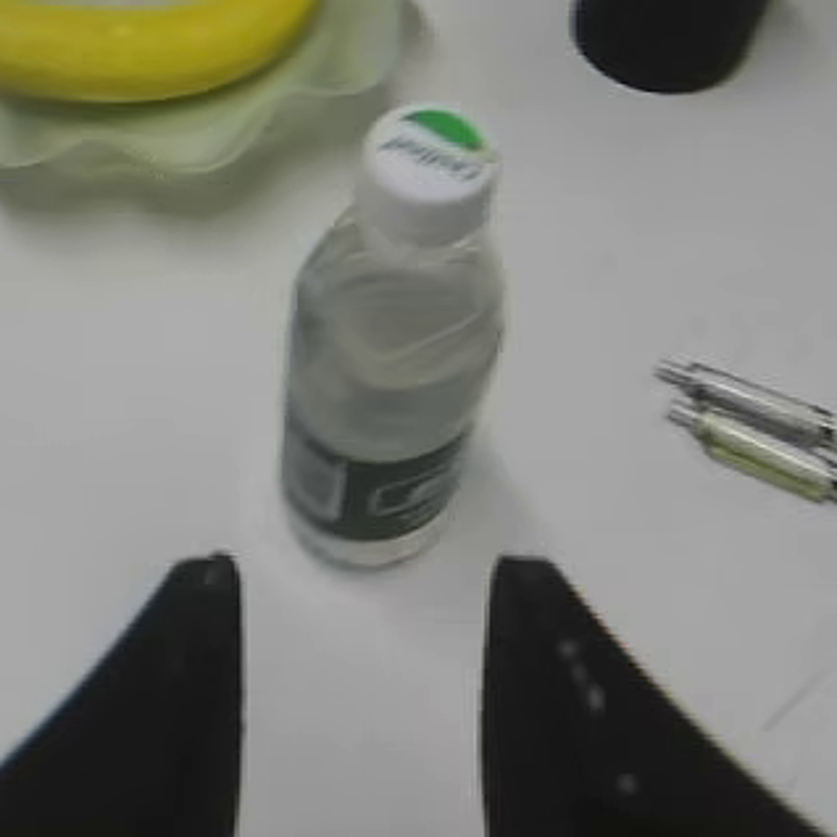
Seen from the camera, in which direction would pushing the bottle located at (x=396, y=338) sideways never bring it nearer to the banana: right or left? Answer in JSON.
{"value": "right"}
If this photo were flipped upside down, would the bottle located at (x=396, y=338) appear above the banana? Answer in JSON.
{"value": "yes"}
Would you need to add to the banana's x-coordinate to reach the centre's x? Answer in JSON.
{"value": "yes"}
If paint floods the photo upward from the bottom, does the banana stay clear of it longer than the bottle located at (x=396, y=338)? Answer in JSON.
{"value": "yes"}
